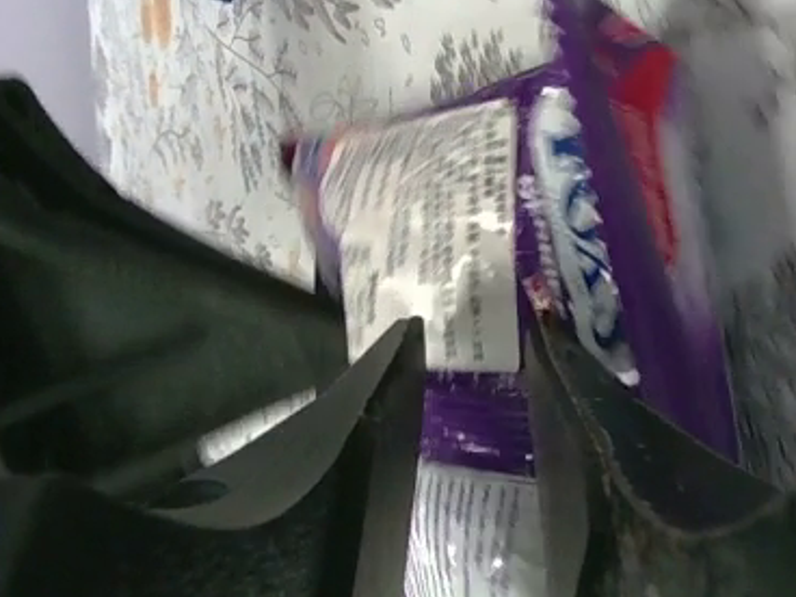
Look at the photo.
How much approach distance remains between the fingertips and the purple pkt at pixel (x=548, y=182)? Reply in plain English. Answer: The remaining forward travel before the fingers are even with the purple pkt at pixel (x=548, y=182) is 0.7 cm.
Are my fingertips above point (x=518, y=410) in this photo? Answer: Yes.
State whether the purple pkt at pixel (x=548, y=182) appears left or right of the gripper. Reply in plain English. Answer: The purple pkt at pixel (x=548, y=182) is positioned to the gripper's right.
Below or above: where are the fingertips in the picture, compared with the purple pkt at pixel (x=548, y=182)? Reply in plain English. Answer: In the picture, the fingertips are below the purple pkt at pixel (x=548, y=182).
